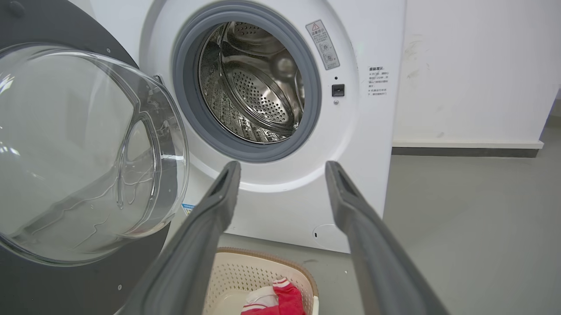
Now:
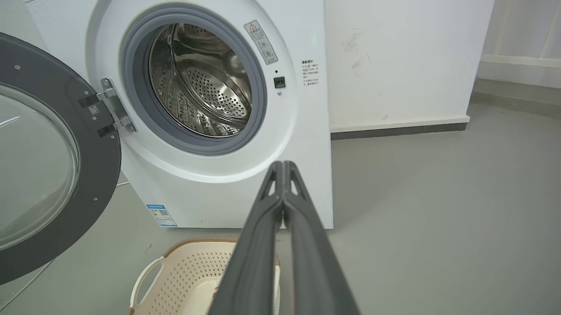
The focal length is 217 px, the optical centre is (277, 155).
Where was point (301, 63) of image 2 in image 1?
[369, 70]
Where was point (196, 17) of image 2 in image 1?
[255, 15]
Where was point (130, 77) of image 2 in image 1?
[180, 75]
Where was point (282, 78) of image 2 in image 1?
[342, 85]
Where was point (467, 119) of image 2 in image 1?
[540, 145]
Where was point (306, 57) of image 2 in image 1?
[375, 64]
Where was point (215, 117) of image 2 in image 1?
[256, 120]
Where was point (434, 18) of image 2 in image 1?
[511, 27]
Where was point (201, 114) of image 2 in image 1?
[242, 117]
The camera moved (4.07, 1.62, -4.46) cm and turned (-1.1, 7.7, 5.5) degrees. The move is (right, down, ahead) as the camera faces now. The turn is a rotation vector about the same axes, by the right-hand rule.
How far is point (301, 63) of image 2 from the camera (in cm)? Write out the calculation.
Match in image 1: (369, 70)
Lens distortion: small
Corrected for the turn = (369, 70) rotated by (1.1, -7.7, -5.5) degrees = (329, 62)
Shift in x = 329 - 301 = 28 px
Pixels from centre = 329 - 277 = 52 px
Depth = (focal length × move right - pixels from centre × move ahead) / shift = (217 × 4.07 - 52 × (-4.46)) / 28 = (883.19 - (-231.92)) / 28 = 1115.11 / 28 = 39.8 cm
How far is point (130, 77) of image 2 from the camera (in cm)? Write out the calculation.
Match in image 1: (180, 75)
Lens distortion: small
Corrected for the turn = (180, 75) rotated by (1.1, -7.7, -5.5) degrees = (133, 76)
Shift in x = 133 - 130 = 3 px, too small to triangulate
Depth ≈ 49.3 cm
